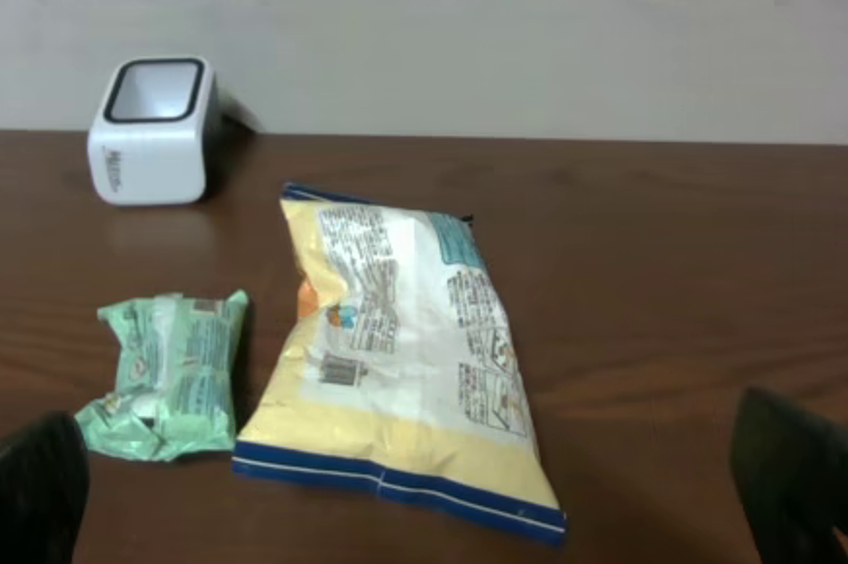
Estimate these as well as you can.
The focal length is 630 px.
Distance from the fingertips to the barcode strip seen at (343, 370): 174mm.
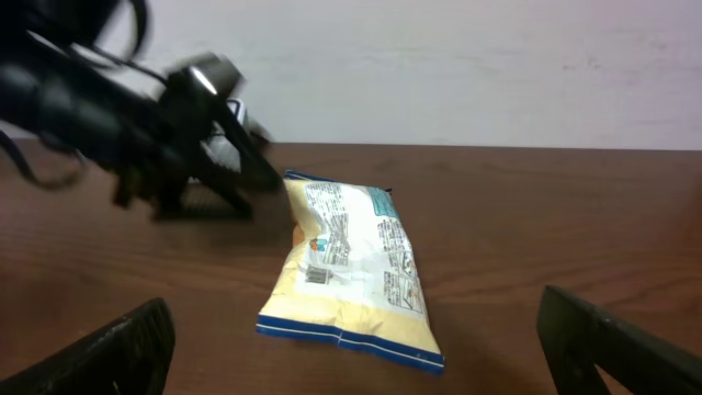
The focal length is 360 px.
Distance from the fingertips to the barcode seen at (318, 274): 175mm.
